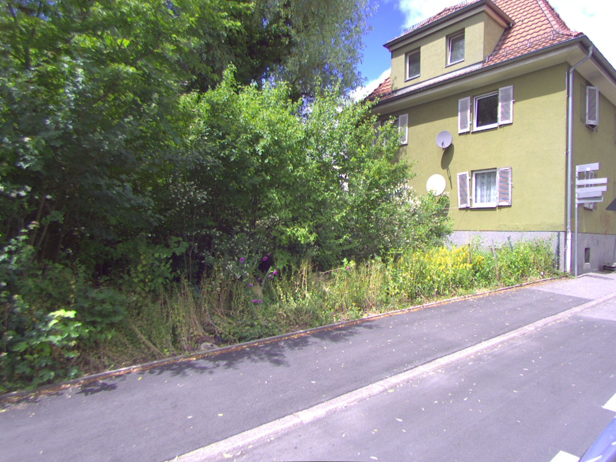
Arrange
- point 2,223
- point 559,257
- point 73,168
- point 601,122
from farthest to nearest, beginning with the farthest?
1. point 601,122
2. point 559,257
3. point 73,168
4. point 2,223

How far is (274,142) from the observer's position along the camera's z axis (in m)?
6.31

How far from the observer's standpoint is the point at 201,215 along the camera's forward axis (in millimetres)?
6660

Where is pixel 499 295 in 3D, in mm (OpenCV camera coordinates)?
(4104, 1340, 8073)

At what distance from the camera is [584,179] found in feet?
37.5

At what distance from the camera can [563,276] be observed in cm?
1130

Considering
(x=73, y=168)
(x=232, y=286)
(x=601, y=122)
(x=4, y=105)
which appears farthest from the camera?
(x=601, y=122)

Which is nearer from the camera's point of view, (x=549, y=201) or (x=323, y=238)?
(x=323, y=238)

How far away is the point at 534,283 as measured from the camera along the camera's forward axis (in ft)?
32.3

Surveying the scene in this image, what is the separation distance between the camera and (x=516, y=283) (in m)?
9.42

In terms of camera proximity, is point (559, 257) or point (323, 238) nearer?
point (323, 238)

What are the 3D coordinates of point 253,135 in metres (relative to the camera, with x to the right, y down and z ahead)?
(-0.94, -1.58, 6.56)

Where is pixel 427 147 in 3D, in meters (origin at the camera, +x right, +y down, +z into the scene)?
(4.91, -3.33, 15.57)

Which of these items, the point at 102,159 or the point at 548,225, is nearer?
the point at 102,159

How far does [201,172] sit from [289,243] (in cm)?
202

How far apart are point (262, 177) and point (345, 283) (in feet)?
7.26

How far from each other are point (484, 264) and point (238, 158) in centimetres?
706

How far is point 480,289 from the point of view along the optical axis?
337 inches

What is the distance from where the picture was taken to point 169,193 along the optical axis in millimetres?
5675

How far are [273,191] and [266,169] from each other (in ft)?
1.64

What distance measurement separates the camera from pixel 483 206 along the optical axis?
13667 mm

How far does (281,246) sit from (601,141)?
13707 mm

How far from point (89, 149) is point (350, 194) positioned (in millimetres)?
5769
